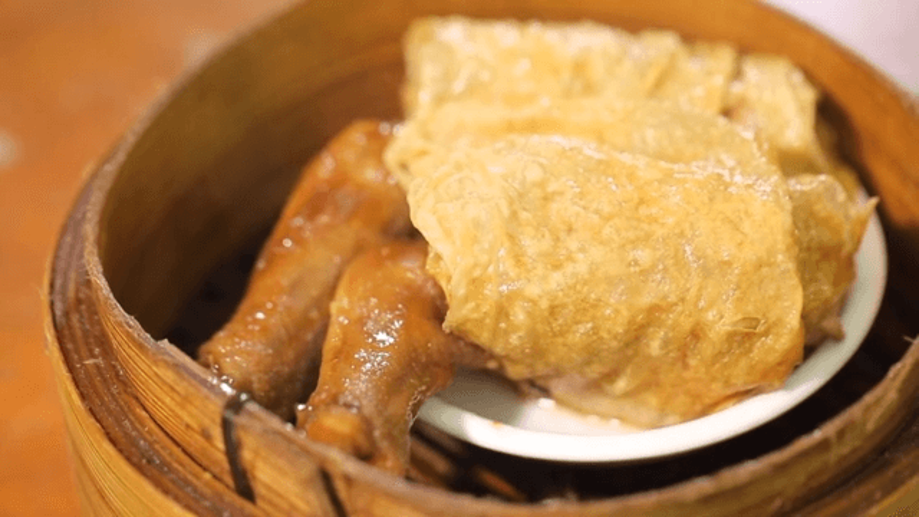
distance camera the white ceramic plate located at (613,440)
The white ceramic plate located at (613,440) sits about 23.4 centimeters away.

